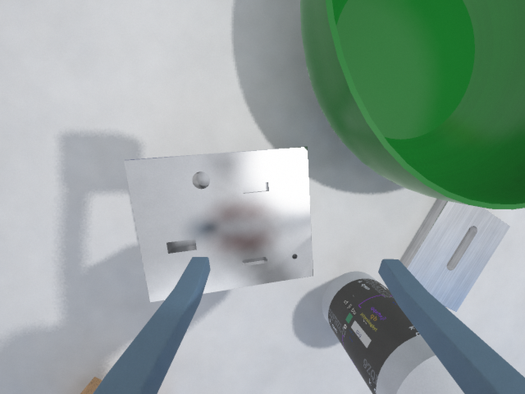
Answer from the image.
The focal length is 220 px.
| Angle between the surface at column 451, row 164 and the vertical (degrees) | 39° |
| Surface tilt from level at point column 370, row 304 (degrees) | 90° |
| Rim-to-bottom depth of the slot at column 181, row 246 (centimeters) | 1 centimetre |
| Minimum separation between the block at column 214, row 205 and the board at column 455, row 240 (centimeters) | 11 centimetres |
